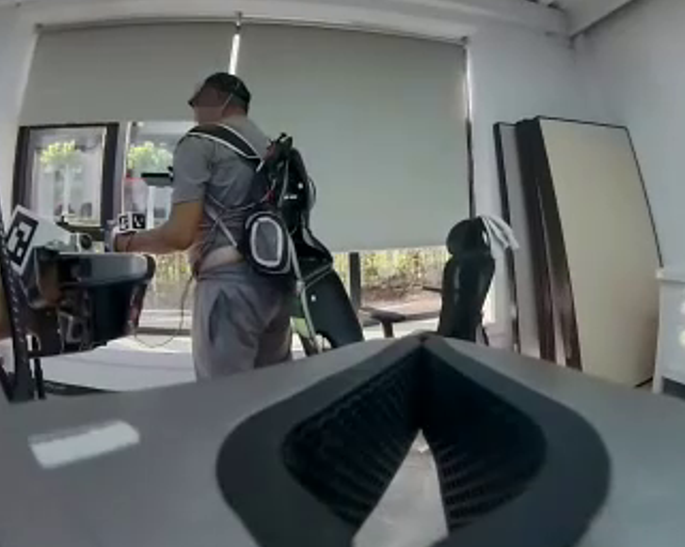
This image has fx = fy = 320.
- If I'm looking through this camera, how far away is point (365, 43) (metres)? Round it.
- That's 2.0m.
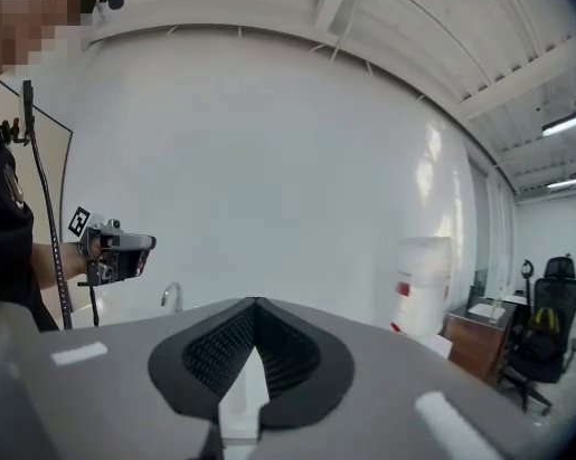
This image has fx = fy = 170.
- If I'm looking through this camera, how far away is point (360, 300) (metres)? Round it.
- That's 1.0m.
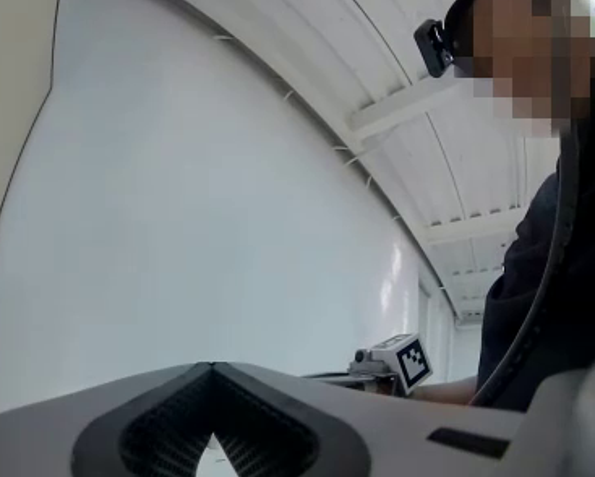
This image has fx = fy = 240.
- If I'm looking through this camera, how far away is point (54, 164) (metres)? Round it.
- That's 0.5m.
